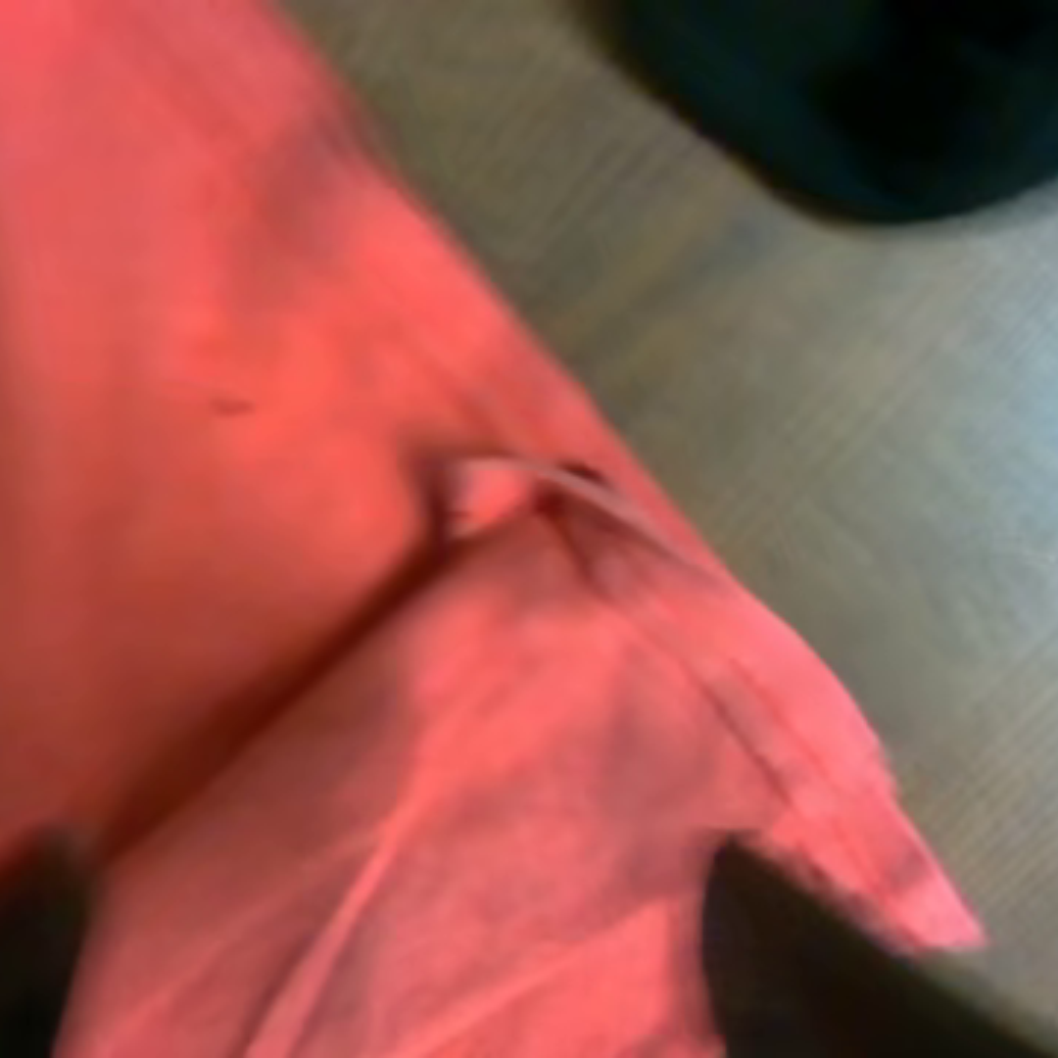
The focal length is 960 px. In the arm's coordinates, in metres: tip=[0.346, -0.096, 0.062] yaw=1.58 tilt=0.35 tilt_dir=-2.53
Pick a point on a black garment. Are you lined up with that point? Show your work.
Black garment: at (903, 107)
Going straight down, the gripper lands at: (466, 690)
Offset right in the picture ≈ 0.059 m
Offset up in the picture ≈ 0.086 m
Picture right, in the arm's axes = (cos(yaw), sin(yaw)) = (cos(1.58), sin(1.58)) = (-0.009, 1.000)
Picture up, in the arm's axes = (-sin(yaw), cos(yaw)) = (-1.000, -0.009)
Move = offset right * picture right + offset up * picture up = 0.059 * (-0.009, 1.000) + 0.086 * (-1.000, -0.009) = (-0.087, 0.058) m
Target = tip + move = (0.346, -0.096) + (-0.087, 0.058) = (0.259, -0.038) m
Distance to move = sqrt((-0.087)^2 + 0.058^2) = 0.105 m
Lined up (within 0.02 m)? 0.105 >= 0.02, so no
